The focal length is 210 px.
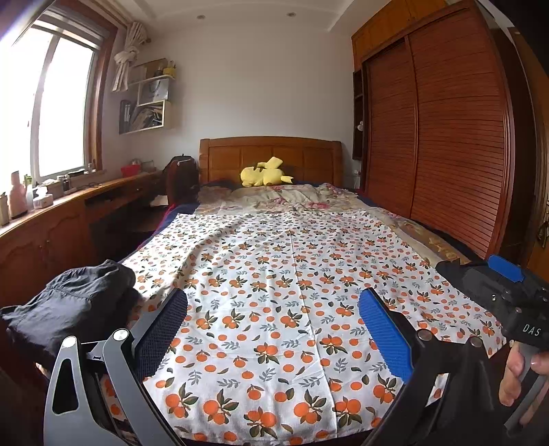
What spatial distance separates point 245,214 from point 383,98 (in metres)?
1.50

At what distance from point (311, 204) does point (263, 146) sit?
890 mm

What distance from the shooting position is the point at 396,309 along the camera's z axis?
0.47m

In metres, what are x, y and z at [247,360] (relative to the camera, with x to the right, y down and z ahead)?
(-0.050, 0.254, 0.359)

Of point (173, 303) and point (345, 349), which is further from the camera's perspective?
point (345, 349)

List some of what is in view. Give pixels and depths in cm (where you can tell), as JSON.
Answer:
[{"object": "yellow plush toy", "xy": [264, 175], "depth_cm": 189.5}, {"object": "floral quilt", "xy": [285, 196], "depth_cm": 173.0}, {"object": "wooden wardrobe", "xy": [446, 137]}, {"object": "crumpled black garment", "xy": [69, 305]}, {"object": "wooden headboard", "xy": [270, 152], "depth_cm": 203.5}, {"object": "wooden counter", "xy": [69, 206]}]

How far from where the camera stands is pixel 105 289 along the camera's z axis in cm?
35.8

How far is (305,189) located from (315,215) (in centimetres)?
59.8

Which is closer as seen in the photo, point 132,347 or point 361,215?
point 132,347

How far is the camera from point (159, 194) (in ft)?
6.04

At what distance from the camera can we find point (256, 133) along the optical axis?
204.3 centimetres

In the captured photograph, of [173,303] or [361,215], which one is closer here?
[173,303]

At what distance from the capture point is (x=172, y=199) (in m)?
1.36

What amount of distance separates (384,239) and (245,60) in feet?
7.29

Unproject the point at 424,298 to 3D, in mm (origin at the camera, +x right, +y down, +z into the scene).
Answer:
(464, 207, 502)

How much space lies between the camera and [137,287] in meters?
0.56

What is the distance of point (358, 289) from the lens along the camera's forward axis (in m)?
0.58

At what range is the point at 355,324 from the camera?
434 millimetres
